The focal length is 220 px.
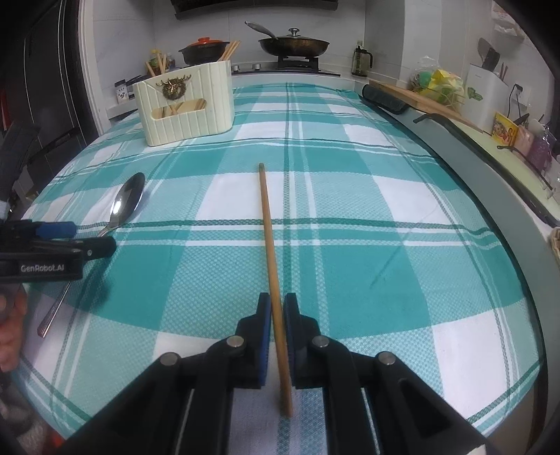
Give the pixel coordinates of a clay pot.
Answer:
(201,51)

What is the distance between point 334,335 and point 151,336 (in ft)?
0.362

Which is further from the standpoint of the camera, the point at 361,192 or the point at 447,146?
the point at 447,146

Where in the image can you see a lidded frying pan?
[294, 44]

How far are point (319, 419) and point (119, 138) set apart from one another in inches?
23.96

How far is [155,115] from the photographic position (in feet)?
0.853

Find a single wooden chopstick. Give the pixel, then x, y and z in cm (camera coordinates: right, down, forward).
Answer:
(271, 252), at (-0.3, 0.7, 14.9)

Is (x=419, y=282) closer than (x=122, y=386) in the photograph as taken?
No

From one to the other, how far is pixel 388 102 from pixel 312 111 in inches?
7.60

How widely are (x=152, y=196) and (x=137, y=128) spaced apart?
0.385 metres

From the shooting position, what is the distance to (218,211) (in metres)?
0.181

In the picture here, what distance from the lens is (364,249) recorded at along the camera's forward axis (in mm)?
151

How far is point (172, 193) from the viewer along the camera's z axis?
20.2cm

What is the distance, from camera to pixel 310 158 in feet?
0.791

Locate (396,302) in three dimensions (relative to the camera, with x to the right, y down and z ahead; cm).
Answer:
(7.8, 3.9, 12.1)

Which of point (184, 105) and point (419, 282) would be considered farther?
point (184, 105)

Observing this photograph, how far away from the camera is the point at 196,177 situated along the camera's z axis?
220mm

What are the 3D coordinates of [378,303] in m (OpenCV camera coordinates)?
(0.065, 0.039, 0.122)

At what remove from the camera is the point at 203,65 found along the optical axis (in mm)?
215

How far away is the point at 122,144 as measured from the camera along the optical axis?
0.341 m
